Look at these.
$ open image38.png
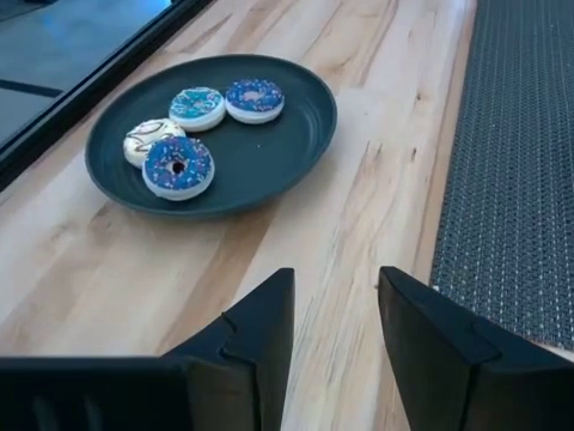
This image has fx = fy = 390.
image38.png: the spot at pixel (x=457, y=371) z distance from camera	0.060 m
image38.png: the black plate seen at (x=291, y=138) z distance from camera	0.312 m
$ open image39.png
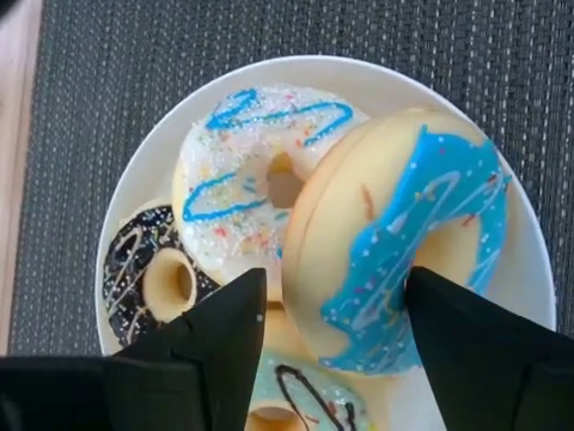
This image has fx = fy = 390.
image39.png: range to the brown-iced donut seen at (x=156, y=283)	0.163 m
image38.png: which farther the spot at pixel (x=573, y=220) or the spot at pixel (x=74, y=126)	The spot at pixel (x=74, y=126)
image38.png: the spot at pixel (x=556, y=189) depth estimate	0.255 m
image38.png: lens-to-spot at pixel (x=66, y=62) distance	1.912 m
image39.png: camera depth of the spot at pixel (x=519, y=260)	0.118 m
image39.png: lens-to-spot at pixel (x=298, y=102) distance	0.128 m
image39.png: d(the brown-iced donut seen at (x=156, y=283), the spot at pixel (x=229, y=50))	0.113 m
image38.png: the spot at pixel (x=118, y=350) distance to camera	0.219 m
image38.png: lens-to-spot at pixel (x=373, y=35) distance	0.424 m
